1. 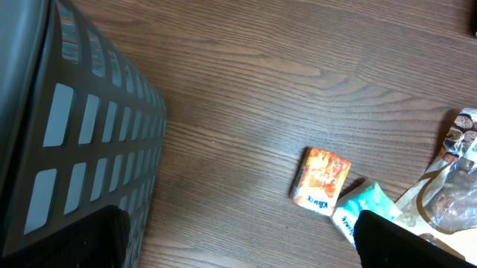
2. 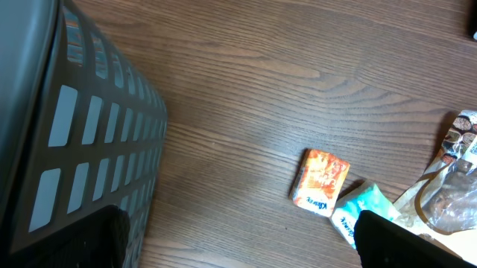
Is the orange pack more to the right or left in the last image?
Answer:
right
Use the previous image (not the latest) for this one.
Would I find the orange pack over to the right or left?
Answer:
right
